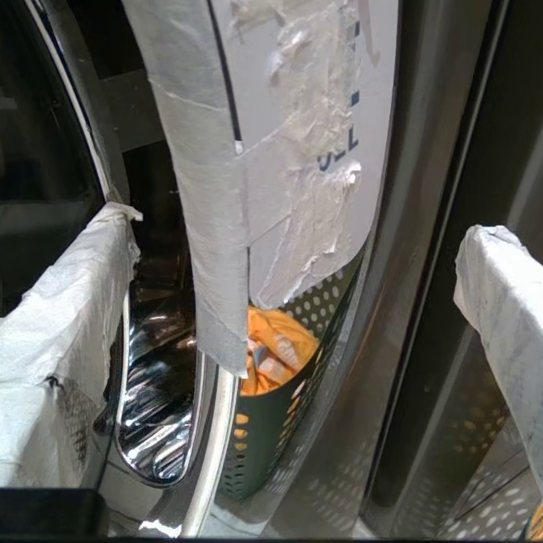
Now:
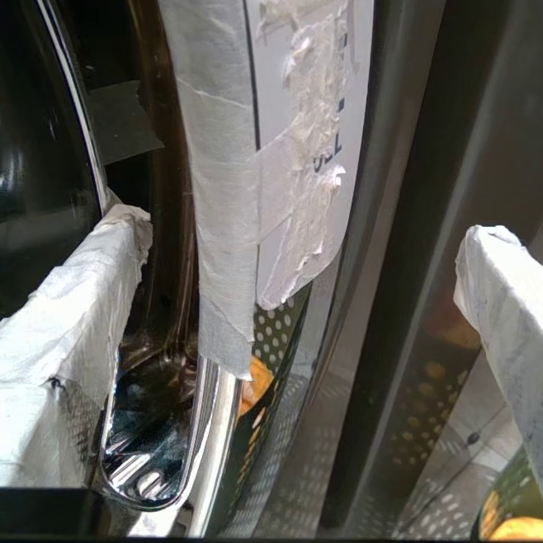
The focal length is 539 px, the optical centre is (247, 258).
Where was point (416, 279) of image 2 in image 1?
hidden
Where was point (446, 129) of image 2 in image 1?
[519, 102]
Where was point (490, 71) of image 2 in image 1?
out of view
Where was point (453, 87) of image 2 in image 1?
[530, 54]
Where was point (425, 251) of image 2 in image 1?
hidden
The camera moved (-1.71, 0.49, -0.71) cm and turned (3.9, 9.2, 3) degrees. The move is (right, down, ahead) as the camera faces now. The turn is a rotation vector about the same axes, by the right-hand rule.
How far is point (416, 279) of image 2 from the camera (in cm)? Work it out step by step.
Match in image 1: hidden, so can't triangulate
Depth: about 27.0 cm
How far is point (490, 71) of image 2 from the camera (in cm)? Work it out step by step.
Match in image 1: out of view, so can't triangulate
Depth: about 20.6 cm
